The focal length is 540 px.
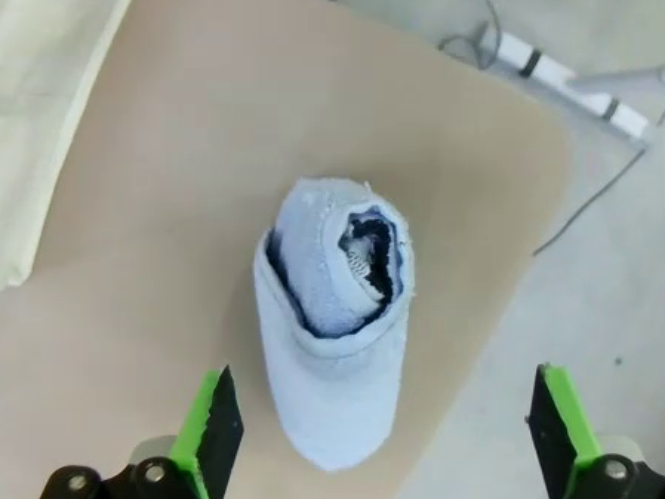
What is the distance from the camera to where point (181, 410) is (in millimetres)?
374

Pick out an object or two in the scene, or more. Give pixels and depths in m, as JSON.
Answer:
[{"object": "cone", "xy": [336, 313], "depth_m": 0.162}]

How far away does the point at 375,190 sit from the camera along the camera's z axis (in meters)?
0.332

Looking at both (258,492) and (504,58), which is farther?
(504,58)

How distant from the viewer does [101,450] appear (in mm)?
387

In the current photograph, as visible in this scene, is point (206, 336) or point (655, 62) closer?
point (206, 336)

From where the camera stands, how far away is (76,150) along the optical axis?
33.1cm

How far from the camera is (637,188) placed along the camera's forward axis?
3.992ft

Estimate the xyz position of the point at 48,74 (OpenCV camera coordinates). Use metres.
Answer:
(-0.161, -0.096, 0.263)

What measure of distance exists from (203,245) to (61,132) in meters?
0.120

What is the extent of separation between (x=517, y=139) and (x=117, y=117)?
0.846ft

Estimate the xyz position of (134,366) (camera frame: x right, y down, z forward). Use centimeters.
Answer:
(-14.4, 8.4, 36.7)

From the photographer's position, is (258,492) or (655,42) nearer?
(258,492)

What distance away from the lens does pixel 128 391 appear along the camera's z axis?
372 mm

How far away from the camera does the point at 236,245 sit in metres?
0.343

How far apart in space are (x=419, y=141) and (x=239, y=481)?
0.933 ft

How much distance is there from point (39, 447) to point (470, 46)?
1.134 meters

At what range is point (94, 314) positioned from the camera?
35.8 cm
